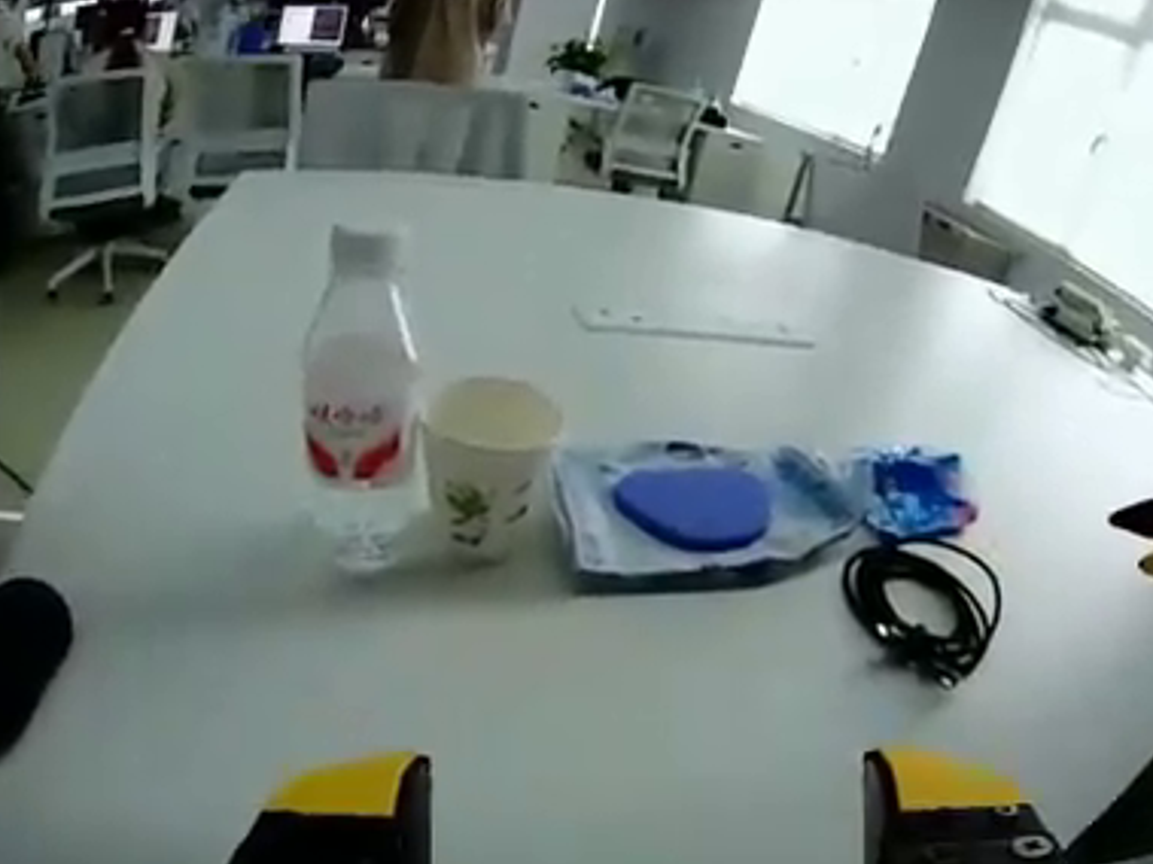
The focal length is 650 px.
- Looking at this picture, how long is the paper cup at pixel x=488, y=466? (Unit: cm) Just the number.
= 9.5
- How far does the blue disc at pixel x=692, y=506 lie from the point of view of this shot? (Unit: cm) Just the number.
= 40.5
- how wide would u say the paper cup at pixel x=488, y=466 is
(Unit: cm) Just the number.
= 6.0
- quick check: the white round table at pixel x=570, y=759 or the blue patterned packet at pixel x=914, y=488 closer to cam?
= white round table
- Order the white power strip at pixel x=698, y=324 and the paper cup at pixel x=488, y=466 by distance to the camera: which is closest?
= paper cup
